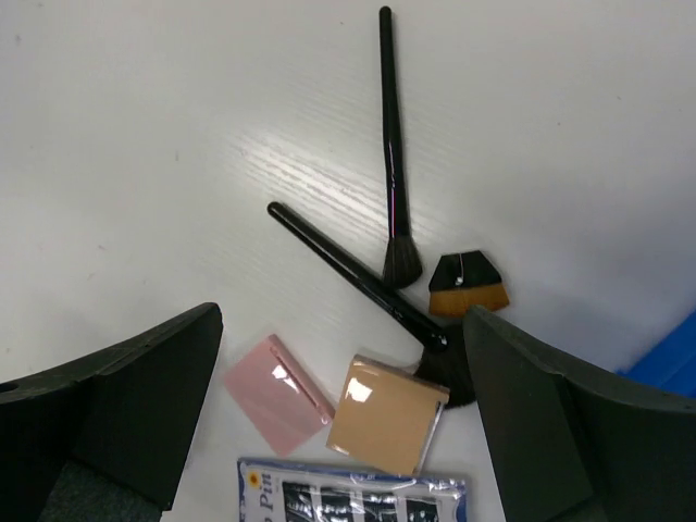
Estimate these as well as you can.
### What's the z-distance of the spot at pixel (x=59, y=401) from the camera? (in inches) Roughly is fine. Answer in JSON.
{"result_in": 3}

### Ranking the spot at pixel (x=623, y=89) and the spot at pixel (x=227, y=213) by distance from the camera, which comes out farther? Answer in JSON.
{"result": "spot at pixel (x=227, y=213)"}

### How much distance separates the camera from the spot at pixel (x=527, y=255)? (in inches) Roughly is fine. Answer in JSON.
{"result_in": 10}

